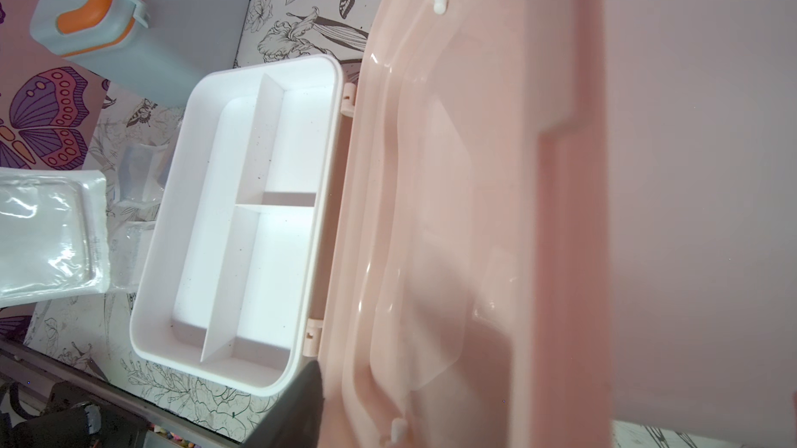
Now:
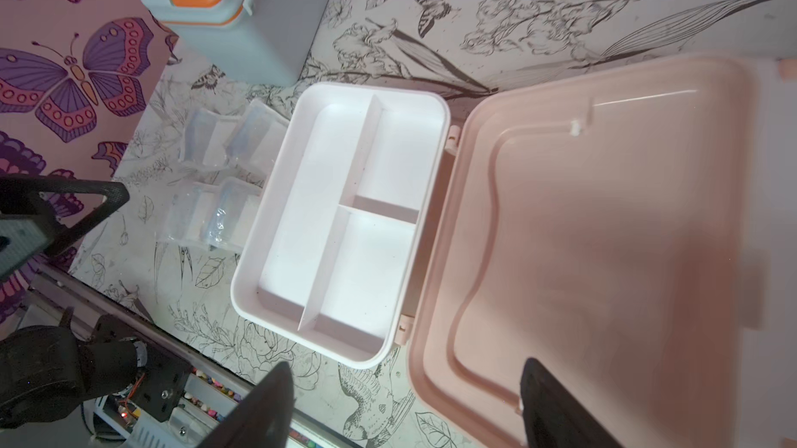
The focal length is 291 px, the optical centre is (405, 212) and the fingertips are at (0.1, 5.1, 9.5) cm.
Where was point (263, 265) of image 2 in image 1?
[175, 293]
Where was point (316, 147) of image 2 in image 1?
[220, 150]
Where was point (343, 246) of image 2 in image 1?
[255, 252]
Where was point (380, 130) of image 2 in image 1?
[283, 114]
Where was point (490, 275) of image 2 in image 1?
[397, 248]
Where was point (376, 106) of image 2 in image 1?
[272, 88]
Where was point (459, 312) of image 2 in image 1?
[367, 302]
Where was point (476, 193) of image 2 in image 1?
[376, 153]
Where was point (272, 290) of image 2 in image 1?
[187, 320]
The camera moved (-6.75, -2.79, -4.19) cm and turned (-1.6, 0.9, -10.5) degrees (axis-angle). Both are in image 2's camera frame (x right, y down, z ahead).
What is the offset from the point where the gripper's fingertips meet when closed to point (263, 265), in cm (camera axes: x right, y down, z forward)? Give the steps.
Same point in image 1: (175, 293)
Lens distortion: small
Corrected for the turn = (175, 293) rotated by (1.6, -0.9, 10.5) degrees = (158, 241)
Shift in x = 158 − 263 = -105 px
Pixels from centre = 158 − 405 = -247 px
Depth = (focal length × move right − pixels from centre × move ahead) / shift = (291 × (-6.75) − (-247) × (-4.19)) / (-105) = (-1964.25 − 1034.93) / (-105) = -2999.18 / (-105) = 28.6 cm
Right of the camera ≈ -13.9 cm
Down from the camera ≈ 4.8 cm
Offset = (right, down, depth) − fingertips = (-13.9, 4.8, 28.6) − (0.1, 5.1, 9.5) = (-14.0, -0.3, 19.1) cm
If I closed now, would that point be between the fingertips? no
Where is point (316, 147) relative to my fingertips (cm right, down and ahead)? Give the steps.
Same point in image 1: (220, 150)
Lens distortion: small
Corrected for the turn = (220, 150) rotated by (1.6, -0.9, 10.5) degrees = (227, 107)
Shift in x = 227 − 316 = -89 px
Pixels from centre = 227 − 405 = -178 px
Depth = (focal length × move right − pixels from centre × move ahead) / shift = (291 × (-6.75) − (-178) × (-4.19)) / (-89) = (-1964.25 − 745.82) / (-89) = -2710.07 / (-89) = 30.5 cm
Right of the camera ≈ -9.2 cm
Down from the camera ≈ -6.3 cm
Offset = (right, down, depth) − fingertips = (-9.2, -6.3, 30.5) − (0.1, 5.1, 9.5) = (-9.3, -11.4, 21.0) cm
If I closed now, would that point be between the fingertips? no
